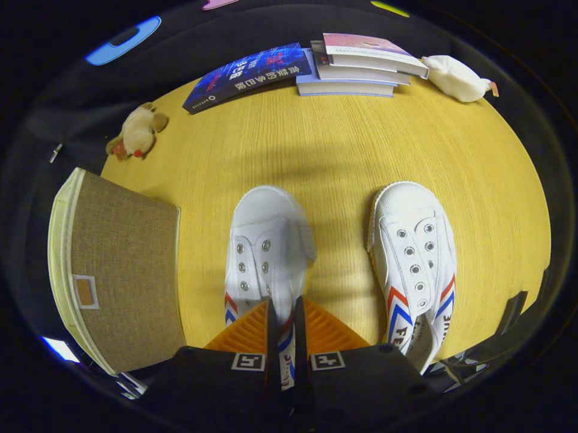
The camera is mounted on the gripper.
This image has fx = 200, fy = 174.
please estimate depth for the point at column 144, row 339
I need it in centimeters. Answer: 14.3
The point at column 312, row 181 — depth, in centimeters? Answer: 23.1
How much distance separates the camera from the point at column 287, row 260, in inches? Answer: 5.8
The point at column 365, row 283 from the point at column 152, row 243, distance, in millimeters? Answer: 259
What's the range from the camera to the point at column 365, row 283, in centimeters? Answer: 18.5
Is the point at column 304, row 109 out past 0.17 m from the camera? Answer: yes
